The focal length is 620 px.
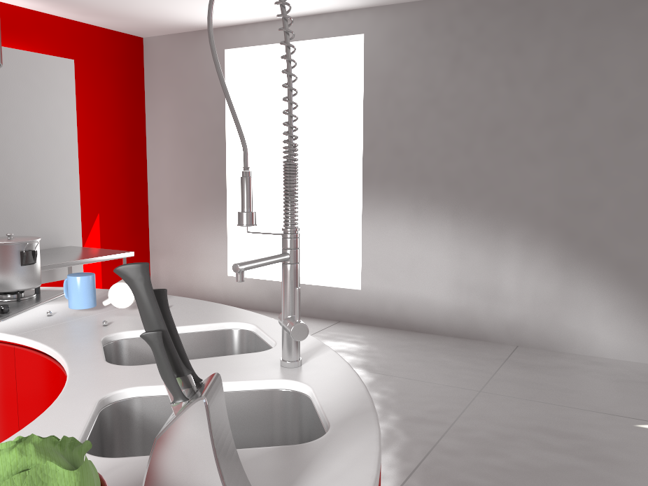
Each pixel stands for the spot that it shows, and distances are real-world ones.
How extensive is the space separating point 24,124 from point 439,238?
3.31m

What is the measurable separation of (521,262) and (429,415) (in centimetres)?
173

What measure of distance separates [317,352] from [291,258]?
0.28 metres

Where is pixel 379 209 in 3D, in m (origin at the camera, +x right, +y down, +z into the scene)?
(0.46, -0.28, 5.11)

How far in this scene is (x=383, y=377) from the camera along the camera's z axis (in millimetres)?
3949

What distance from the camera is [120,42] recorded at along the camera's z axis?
587 cm

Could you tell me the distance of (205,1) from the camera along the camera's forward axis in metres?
4.78

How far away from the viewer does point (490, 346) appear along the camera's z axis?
15.3 feet

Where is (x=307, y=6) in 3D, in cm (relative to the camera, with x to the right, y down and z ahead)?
(-13, -188, 495)

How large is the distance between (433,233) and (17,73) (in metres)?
3.39

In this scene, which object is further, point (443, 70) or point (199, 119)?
point (199, 119)

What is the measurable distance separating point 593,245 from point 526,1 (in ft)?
5.83

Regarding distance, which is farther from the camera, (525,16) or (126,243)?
(126,243)

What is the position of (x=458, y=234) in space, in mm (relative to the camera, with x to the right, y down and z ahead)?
(1036, -65, 4815)

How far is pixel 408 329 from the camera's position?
5093mm

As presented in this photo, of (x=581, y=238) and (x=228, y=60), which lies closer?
(x=581, y=238)

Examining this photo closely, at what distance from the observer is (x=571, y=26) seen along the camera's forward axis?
4287 mm

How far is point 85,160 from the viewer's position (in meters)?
5.59

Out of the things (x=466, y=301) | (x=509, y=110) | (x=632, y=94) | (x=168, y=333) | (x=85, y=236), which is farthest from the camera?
(x=85, y=236)

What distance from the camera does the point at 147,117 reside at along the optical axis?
6205mm

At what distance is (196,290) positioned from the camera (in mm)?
6134

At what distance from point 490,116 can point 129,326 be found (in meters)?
3.57

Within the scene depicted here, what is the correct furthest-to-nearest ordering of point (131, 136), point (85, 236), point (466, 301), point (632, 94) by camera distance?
1. point (131, 136)
2. point (85, 236)
3. point (466, 301)
4. point (632, 94)
